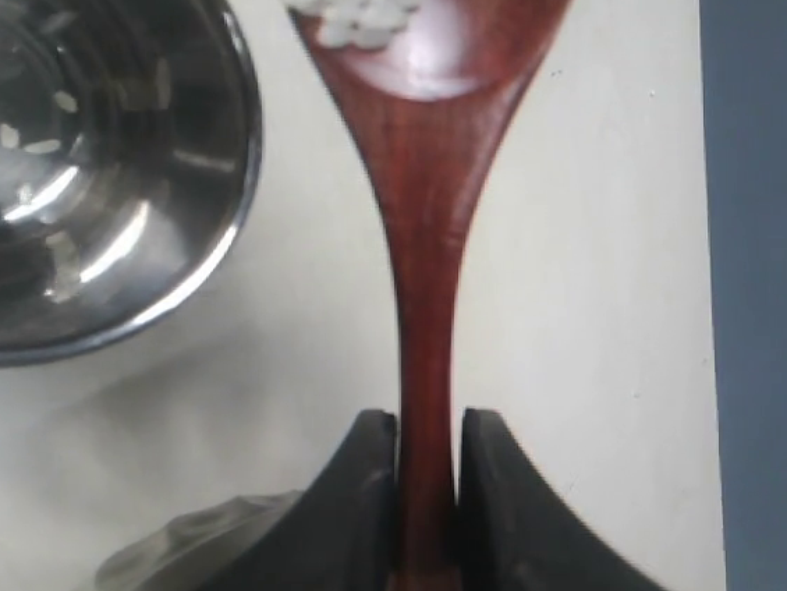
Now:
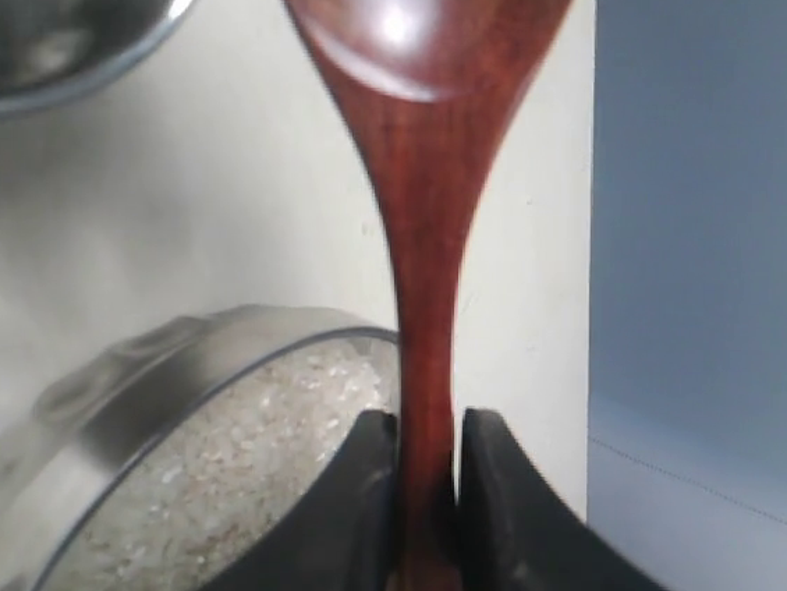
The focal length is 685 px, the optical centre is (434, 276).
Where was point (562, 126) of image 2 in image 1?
[671, 323]
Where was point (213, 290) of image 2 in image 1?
[289, 469]
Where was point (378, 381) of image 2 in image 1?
hidden
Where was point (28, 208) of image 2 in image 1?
[137, 390]
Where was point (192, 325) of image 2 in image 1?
[243, 508]
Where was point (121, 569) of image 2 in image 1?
out of view
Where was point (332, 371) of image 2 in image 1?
hidden
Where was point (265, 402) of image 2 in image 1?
hidden
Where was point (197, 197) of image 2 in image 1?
[283, 383]
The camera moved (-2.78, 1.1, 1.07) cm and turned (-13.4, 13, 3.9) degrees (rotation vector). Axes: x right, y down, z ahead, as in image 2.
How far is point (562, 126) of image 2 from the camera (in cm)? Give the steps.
In image 1: (671, 323)
Lens distortion: small
Without the rotation = (671, 323) rotated by (13.4, -13, -3.9) degrees = (506, 152)
Disparity in x = 506 - 562 = -56 px
Pixels from centre = 506 - 434 = 72 px
Depth = (focal length · move right - pixels from centre · move ahead) / disparity = (685 · (-2.78) - 72 · 1.07) / (-56) = (-1904.3 - 77.04) / (-56) = -1981.34 / (-56) = 35.4 cm
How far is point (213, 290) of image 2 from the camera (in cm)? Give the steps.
In image 1: (289, 469)
Lens distortion: small
Without the rotation = (289, 469) rotated by (13.4, -13, -3.9) degrees = (133, 326)
Disparity in x = 133 - 213 = -80 px
Pixels from centre = 133 - 434 = -301 px
Depth = (focal length · move right - pixels from centre · move ahead) / disparity = (685 · (-2.78) - (-301) · 1.07) / (-80) = (-1904.3 - (-322.07)) / (-80) = -1582.23 / (-80) = 19.8 cm
